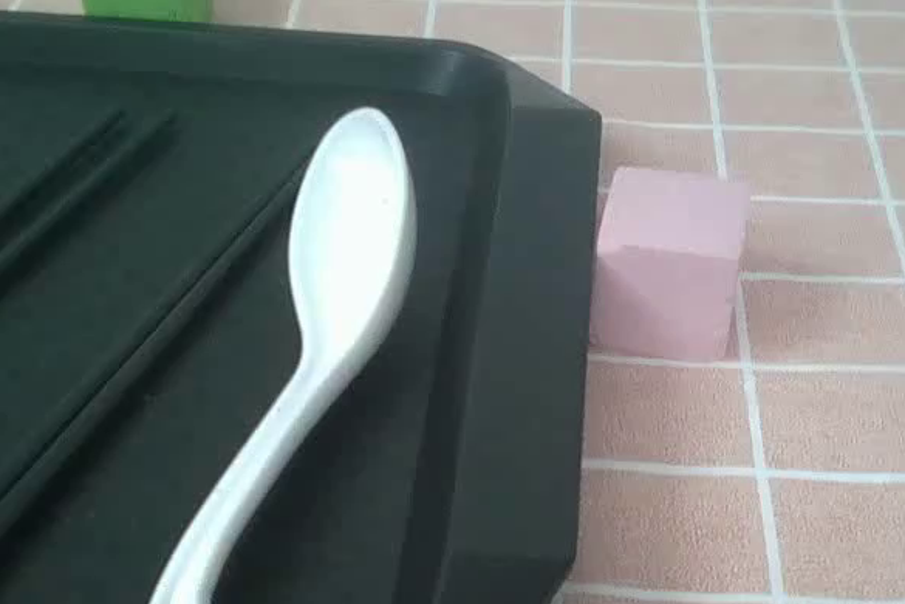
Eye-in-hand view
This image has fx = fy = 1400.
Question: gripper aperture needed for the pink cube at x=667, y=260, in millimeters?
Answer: 36

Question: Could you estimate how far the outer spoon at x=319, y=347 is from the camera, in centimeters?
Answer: 34.4

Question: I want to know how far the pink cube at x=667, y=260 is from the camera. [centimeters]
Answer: 35.1

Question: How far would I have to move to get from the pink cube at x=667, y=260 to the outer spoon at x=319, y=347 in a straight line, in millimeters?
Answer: 89

